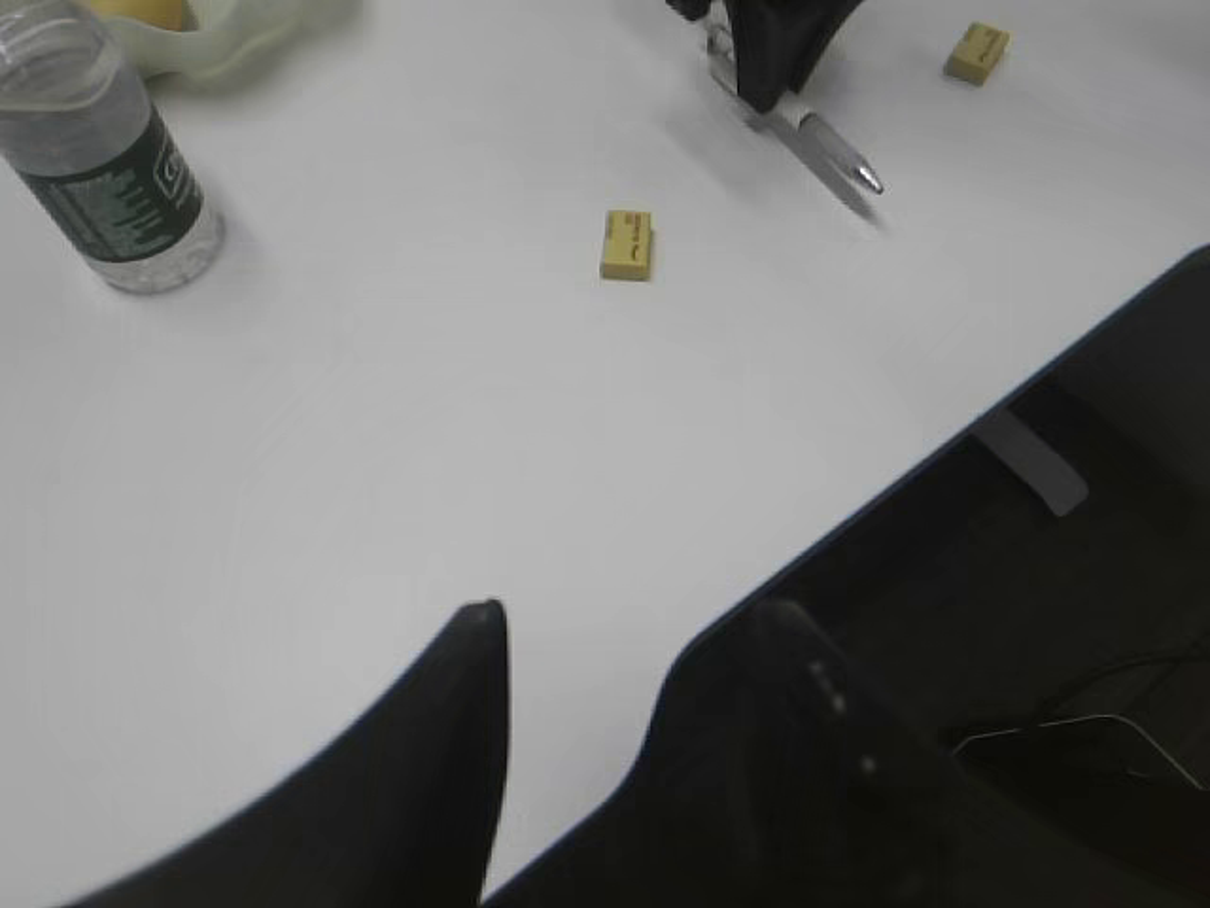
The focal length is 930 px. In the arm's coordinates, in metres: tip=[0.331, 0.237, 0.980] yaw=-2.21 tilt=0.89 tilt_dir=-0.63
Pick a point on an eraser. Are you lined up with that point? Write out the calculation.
Eraser: at (628, 227)
Where the gripper would land if lowered vertically: (623, 847)
Offset right in the image ≈ 0.002 m
Offset up in the image ≈ 0.255 m
Image right, in the arm's axes = (cos(yaw), sin(yaw)) = (cos(-2.21), sin(-2.21)) = (-0.597, -0.803)
Image up, in the arm's axes = (-sin(yaw), cos(yaw)) = (0.803, -0.597)
Move = offset right · image right + offset up · image up = 0.002 · (-0.597, -0.803) + 0.255 · (0.803, -0.597) = (0.204, -0.154) m
Goal = tip + move = (0.331, 0.237) + (0.204, -0.154) = (0.535, 0.083) m
Length of the move = √(0.204² + (-0.154)²) = 0.256 m
Lined up (within 0.02 m)? 0.256 ≥ 0.02, so no
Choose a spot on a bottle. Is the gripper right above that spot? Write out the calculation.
Bottle: at (86, 140)
Where the gripper would land if lowered vertically: (623, 847)
Offset right in the image ≈ -0.201 m
Offset up in the image ≈ 0.232 m
Image right, in the arm's axes = (cos(yaw), sin(yaw)) = (cos(-2.21), sin(-2.21)) = (-0.597, -0.803)
Image up, in the arm's axes = (-sin(yaw), cos(yaw)) = (0.803, -0.597)
Move = offset right · image right + offset up · image up = -0.201 · (-0.597, -0.803) + 0.232 · (0.803, -0.597) = (0.306, 0.023) m
Goal = tip + move = (0.331, 0.237) + (0.306, 0.023) = (0.637, 0.260) m
Length of the move = √(0.306² + 0.023²) = 0.307 m
Lined up (within 0.02 m)? 0.307 ≥ 0.02, so no
